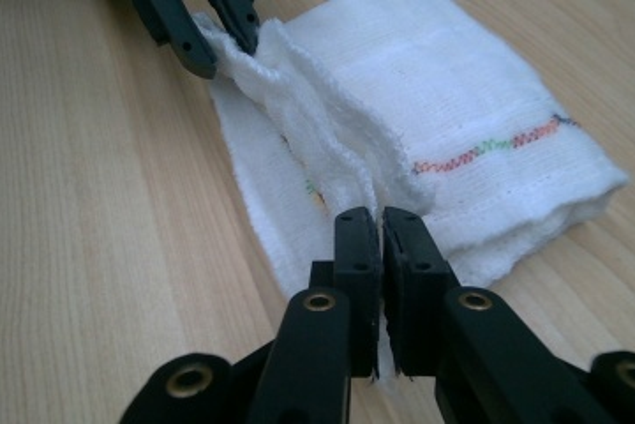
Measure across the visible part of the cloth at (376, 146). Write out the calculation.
Real size ≈ 13.9 cm
Edge pixels: (233, 163), (576, 123)
Apparent size = √((576 − 233)² + (163 − 123)²) = 345 px
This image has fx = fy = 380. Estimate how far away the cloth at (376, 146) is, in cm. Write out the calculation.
Depth = focal length × real size ÷ apparent size = 380 × 13.9 ÷ 345 = 15.3 cm
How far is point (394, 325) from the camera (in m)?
0.082
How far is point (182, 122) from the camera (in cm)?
17.7
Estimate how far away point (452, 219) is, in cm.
11.5
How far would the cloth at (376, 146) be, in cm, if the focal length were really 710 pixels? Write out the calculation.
Depth = focal length × real size ÷ apparent size = 710 × 13.9 ÷ 345 = 28.6 cm
